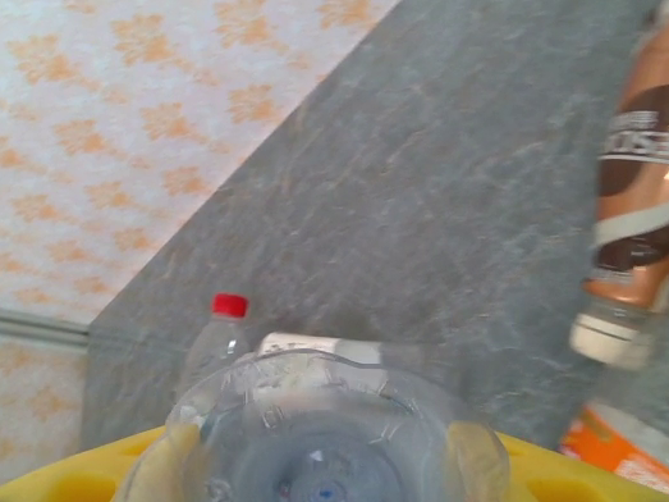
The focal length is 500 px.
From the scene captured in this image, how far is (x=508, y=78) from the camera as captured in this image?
1.133 ft

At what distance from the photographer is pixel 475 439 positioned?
0.271ft

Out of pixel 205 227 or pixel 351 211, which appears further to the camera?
pixel 205 227

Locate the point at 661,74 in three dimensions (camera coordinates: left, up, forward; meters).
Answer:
(-0.137, 0.073, 0.211)

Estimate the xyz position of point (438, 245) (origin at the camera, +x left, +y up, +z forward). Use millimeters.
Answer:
(-72, 4, 349)

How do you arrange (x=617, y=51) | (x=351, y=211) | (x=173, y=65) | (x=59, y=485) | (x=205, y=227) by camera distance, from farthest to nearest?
(x=205, y=227) > (x=173, y=65) > (x=351, y=211) > (x=617, y=51) > (x=59, y=485)

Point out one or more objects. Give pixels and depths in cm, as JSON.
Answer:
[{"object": "red cap", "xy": [229, 305], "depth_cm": 44.4}]

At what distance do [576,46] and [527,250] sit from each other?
133 millimetres

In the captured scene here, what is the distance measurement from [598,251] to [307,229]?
271 mm

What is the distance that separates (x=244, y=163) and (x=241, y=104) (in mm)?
76

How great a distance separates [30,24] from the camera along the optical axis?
0.427m

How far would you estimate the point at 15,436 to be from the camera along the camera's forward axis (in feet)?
2.408

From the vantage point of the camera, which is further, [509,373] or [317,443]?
[509,373]

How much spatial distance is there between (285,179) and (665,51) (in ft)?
1.160

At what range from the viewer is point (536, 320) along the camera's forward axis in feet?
0.928

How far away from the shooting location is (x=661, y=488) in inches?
6.49

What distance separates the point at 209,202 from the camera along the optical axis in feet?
2.044

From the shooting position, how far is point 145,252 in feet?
2.344
